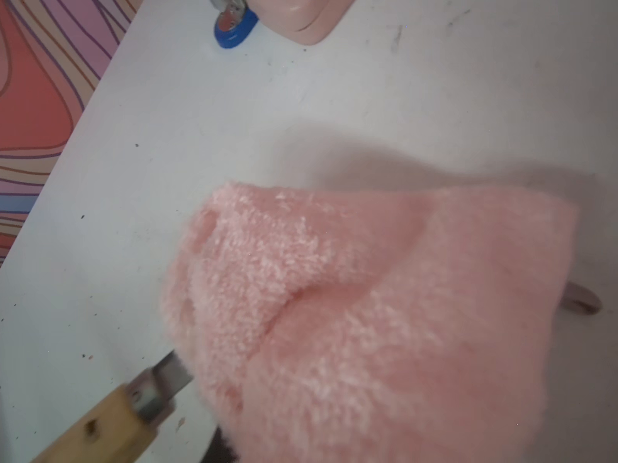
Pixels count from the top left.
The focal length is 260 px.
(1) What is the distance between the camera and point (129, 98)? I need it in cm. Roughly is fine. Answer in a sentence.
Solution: Point (129, 98) has a depth from the camera of 25 cm.
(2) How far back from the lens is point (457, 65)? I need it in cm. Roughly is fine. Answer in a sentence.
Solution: Point (457, 65) is at a depth of 15 cm.
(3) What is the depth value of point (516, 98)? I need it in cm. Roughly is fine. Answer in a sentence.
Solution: The camera is separated from point (516, 98) by 13 cm.
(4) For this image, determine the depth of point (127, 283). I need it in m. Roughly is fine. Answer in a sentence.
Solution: The depth of point (127, 283) is 0.20 m.
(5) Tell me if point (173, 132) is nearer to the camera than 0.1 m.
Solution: no
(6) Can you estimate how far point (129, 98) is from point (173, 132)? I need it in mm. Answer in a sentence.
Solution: The distance from point (173, 132) to point (129, 98) is 93 mm.
